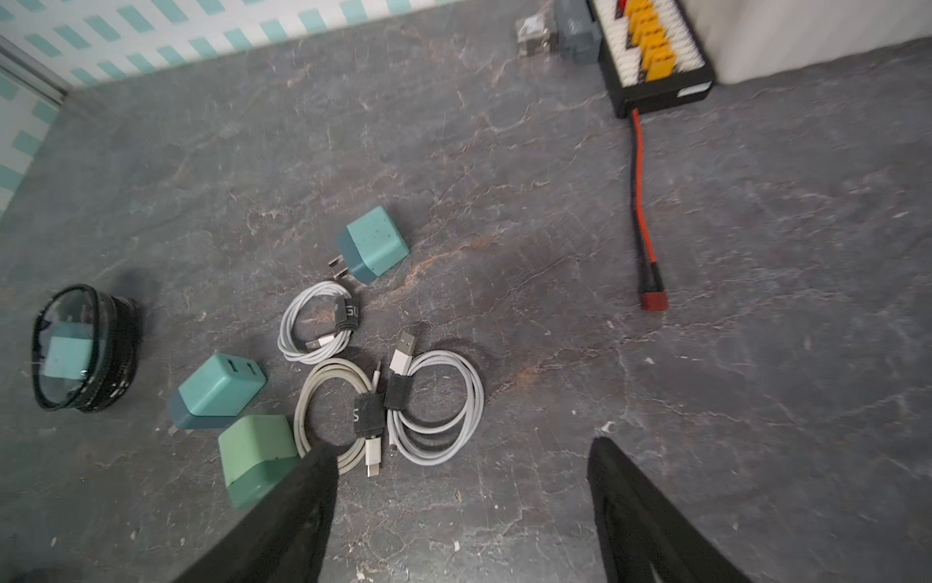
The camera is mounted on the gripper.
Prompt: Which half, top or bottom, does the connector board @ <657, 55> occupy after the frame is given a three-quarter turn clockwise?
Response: top

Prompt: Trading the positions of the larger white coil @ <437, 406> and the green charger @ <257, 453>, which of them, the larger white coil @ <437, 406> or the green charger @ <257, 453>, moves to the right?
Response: the green charger

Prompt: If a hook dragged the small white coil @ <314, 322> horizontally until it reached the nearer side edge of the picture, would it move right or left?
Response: left

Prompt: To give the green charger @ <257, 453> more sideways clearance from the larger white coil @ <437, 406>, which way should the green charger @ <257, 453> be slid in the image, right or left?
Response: left

